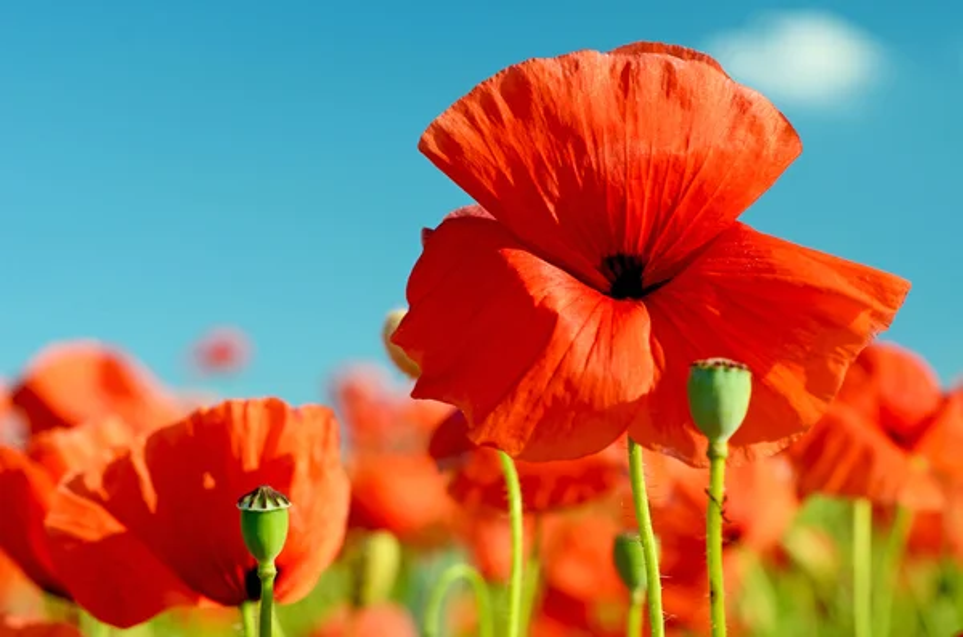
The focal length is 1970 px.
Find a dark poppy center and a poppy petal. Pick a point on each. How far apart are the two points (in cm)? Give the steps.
Dark poppy center: pixel (626, 276), depth: about 35.0 cm
Poppy petal: pixel (612, 154), depth: about 33.8 cm
Difference in the image plane: about 2.1 cm
Depth difference = 35.0 - 33.8 = 1.2 cm
Distance = sqrt(difference in the image plane^2 + depth difference^2) = sqrt(2.1^2 + 1.2^2) = 2.4 cm
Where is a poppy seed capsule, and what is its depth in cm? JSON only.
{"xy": [719, 397], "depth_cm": 29.8}
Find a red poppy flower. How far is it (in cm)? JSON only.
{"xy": [625, 260], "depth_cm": 34.9}
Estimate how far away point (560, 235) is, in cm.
34.1
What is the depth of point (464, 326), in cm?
33.1
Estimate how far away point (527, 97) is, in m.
0.336
